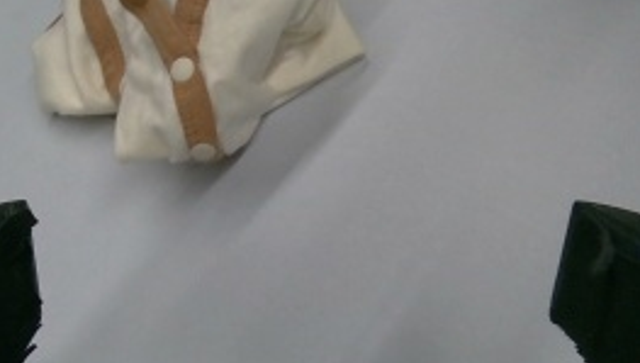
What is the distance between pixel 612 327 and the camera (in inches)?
3.29

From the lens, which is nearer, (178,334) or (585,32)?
(178,334)

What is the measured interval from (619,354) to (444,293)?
0.101 m

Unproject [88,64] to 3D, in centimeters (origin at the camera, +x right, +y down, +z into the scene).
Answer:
(-10.4, -5.2, 22.8)

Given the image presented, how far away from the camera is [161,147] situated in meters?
0.191

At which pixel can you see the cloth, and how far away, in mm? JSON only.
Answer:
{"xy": [195, 28], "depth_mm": 187}

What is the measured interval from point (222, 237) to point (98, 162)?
70 millimetres

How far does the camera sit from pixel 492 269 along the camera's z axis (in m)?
0.187

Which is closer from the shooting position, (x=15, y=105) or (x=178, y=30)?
(x=178, y=30)

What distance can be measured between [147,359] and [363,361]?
0.241 feet

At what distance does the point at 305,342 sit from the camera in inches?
6.88

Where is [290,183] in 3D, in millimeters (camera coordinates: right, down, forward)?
(-12, 1, 209)

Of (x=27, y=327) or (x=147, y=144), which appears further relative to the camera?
(x=147, y=144)

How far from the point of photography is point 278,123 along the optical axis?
0.225 meters

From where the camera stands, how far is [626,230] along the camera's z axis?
82mm

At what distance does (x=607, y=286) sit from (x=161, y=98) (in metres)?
0.148

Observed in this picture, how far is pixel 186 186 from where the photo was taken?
21.1cm

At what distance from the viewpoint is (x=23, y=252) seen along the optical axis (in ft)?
0.264
